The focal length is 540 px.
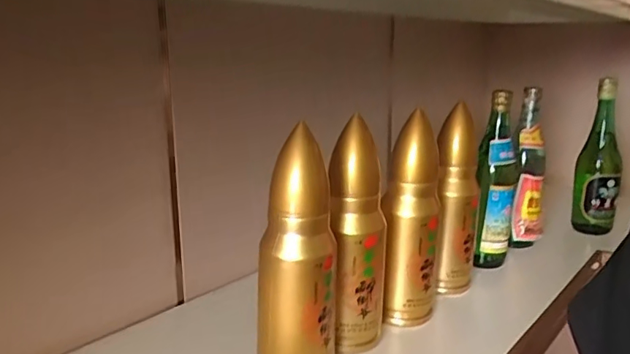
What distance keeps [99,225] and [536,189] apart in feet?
2.093

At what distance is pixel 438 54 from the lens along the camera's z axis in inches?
44.65

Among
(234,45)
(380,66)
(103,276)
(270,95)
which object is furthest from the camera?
(380,66)

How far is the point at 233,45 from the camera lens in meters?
0.532

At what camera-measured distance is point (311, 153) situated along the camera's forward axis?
1.632ft

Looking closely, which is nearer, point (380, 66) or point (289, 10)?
point (289, 10)

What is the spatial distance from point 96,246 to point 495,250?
54.0cm

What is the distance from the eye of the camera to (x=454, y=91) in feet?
4.032

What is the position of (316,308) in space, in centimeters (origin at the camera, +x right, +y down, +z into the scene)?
(0.1, 11.7, 47.7)

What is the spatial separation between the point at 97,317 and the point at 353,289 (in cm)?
30.4

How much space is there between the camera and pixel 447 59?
3.812 feet

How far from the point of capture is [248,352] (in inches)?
29.09

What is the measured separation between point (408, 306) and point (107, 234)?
338 millimetres

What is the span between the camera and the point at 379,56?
0.956 m

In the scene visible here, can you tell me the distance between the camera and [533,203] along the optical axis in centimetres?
84.1

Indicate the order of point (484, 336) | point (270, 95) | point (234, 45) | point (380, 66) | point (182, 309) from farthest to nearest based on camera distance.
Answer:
point (380, 66)
point (484, 336)
point (270, 95)
point (182, 309)
point (234, 45)

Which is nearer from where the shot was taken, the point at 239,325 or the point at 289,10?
the point at 289,10

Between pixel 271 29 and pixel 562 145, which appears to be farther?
pixel 562 145

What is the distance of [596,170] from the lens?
2.965 feet

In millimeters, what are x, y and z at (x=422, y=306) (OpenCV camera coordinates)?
(124, 150, 618)

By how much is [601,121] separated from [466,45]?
389 millimetres

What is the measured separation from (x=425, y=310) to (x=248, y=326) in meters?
0.244

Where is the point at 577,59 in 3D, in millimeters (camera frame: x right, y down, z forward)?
(665, -297, 1356)
